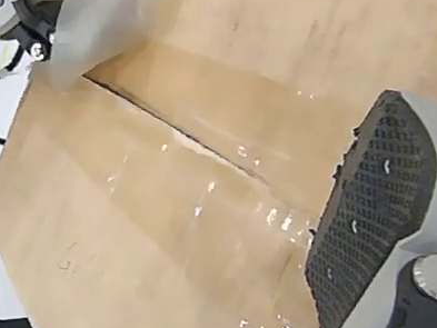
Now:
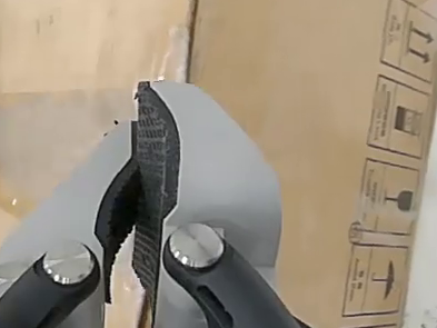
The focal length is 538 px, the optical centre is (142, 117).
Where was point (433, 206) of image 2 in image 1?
out of view
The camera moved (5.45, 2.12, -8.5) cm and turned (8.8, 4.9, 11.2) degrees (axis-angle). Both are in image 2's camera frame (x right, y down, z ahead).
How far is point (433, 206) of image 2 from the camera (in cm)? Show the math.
In image 1: out of view, so can't triangulate
Depth ≈ 26.1 cm
